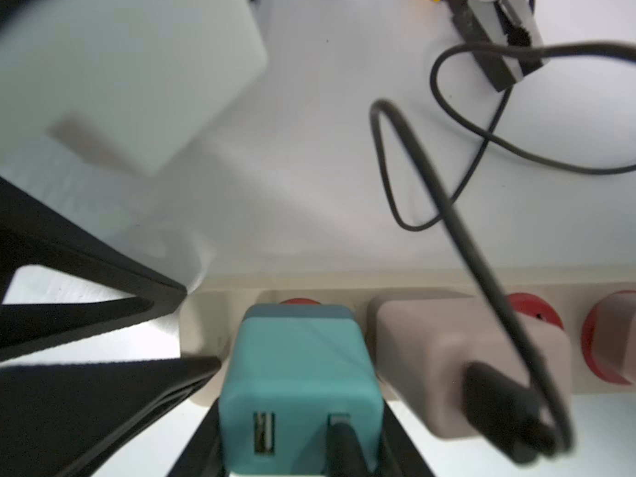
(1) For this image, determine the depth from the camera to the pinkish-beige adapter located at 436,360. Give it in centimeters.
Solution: About 7.5 centimeters
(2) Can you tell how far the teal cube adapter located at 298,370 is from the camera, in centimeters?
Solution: About 7.7 centimeters
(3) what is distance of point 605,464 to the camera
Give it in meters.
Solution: About 0.174 meters
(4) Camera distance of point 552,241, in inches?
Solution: About 6.3 inches
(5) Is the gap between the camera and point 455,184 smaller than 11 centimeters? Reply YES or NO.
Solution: NO
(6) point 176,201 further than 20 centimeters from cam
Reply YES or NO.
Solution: NO
